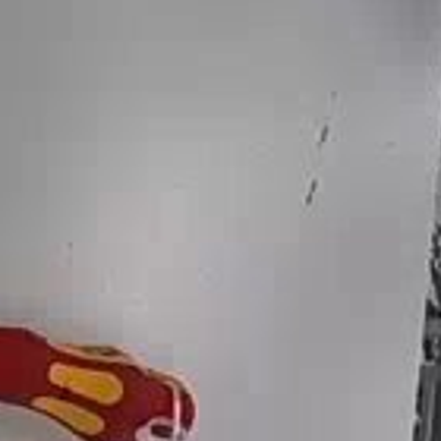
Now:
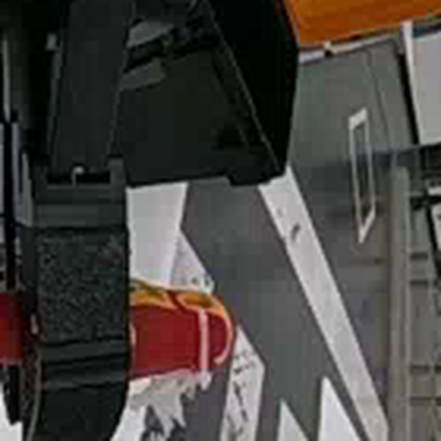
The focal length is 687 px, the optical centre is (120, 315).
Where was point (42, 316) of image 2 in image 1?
out of view
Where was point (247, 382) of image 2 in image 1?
out of view
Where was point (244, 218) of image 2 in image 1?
out of view
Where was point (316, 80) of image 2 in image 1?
out of view
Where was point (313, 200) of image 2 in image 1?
out of view
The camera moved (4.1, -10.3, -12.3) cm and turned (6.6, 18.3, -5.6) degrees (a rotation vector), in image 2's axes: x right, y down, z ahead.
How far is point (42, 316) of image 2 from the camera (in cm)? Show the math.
Same point in image 1: out of view, so can't triangulate
Estimated depth ≈ 20.1 cm
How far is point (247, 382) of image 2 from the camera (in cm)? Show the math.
Same point in image 1: out of view, so can't triangulate
Estimated depth ≈ 317.4 cm
